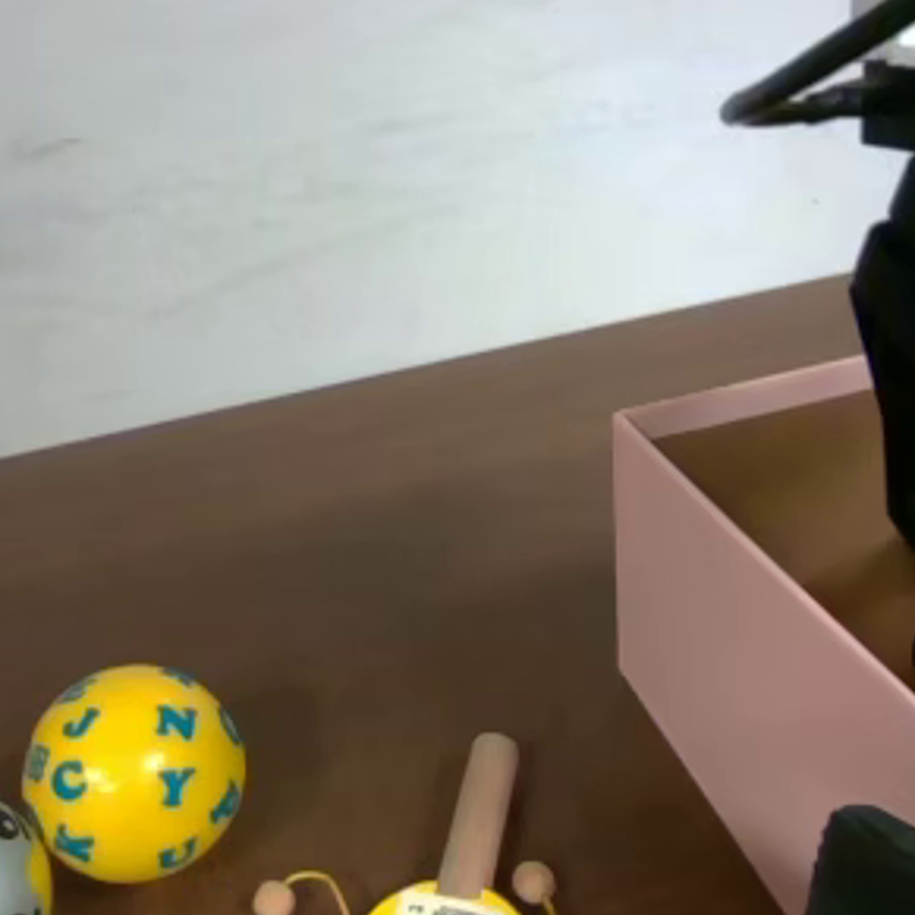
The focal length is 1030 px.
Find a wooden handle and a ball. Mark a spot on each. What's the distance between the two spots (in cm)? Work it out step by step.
Wooden handle: at (492, 768), depth ≈ 31.3 cm
Ball: at (133, 756), depth ≈ 28.1 cm
Gap in the image plane ≈ 10.4 cm
Depth gap = 31.3 - 28.1 = 3.2 cm
Distance = √(gap in the image plane² + depth gap²) = √(10.4² + 3.2²) = 10.9 cm
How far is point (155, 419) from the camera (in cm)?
61.6
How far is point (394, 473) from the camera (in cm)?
51.9
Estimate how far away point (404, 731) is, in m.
0.357
